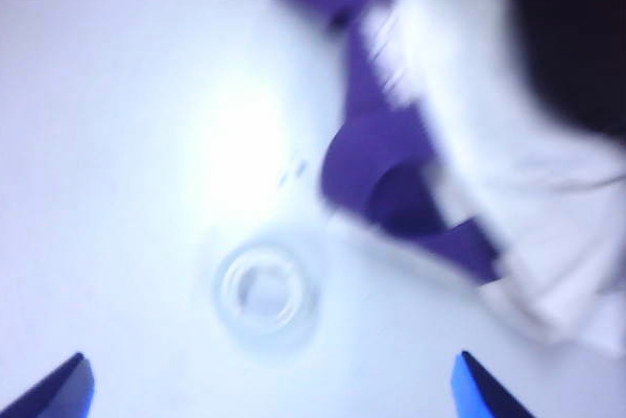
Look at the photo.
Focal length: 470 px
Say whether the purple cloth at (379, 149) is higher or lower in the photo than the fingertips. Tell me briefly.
The purple cloth at (379, 149) is higher in the photo.
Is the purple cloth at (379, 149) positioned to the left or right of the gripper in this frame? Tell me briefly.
That's right.
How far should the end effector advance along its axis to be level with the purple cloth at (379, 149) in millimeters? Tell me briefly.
I'd say 111 mm.
